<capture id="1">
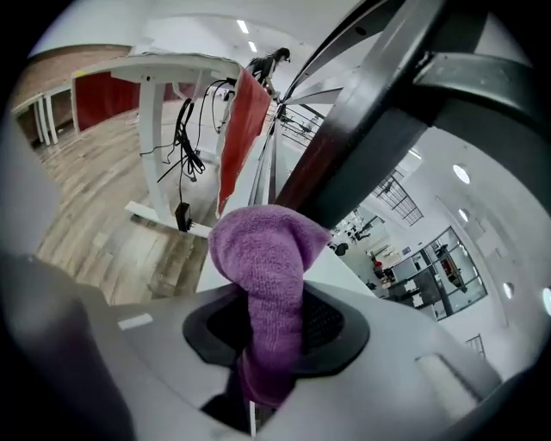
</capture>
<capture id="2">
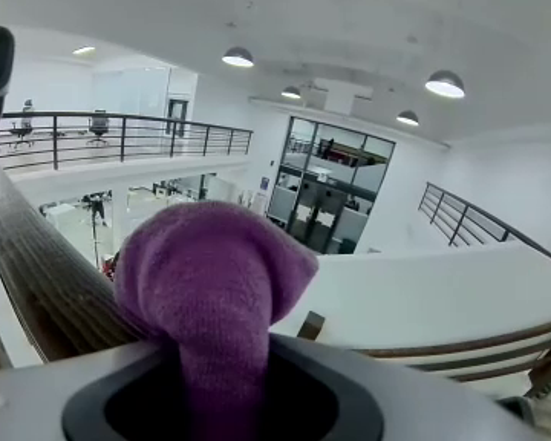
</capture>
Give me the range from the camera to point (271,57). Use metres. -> about 5.33 m
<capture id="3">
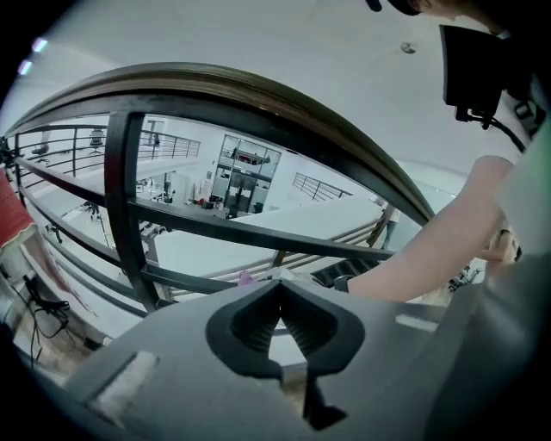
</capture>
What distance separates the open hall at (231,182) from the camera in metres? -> about 7.27 m
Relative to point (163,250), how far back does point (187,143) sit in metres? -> about 2.87 m
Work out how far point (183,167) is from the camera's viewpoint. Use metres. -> about 4.74 m
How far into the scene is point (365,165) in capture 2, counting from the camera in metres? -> about 6.94 m
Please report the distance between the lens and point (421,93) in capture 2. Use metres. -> about 4.89 m
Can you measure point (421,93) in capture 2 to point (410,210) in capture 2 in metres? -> about 3.13 m
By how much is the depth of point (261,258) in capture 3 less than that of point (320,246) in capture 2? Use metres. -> 5.88 m
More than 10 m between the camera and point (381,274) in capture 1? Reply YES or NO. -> NO
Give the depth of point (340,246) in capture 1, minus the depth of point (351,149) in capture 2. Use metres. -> -2.91 m
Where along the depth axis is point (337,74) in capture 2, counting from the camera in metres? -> about 5.46 m
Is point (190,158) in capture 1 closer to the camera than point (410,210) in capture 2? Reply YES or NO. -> YES
